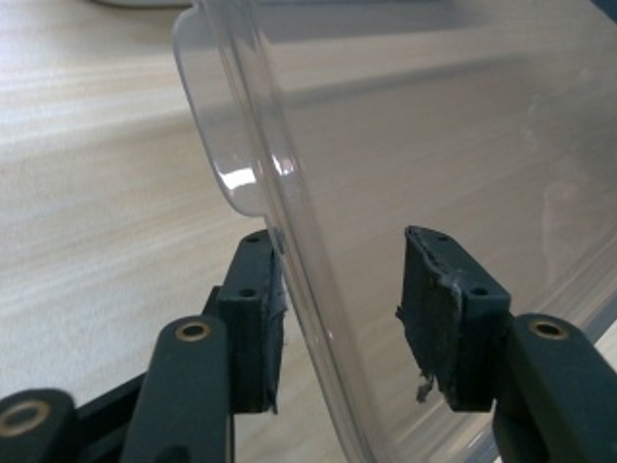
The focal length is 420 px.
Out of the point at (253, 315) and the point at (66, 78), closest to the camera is the point at (253, 315).
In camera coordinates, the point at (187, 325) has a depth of 0.07 meters.
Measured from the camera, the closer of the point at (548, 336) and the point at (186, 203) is the point at (548, 336).
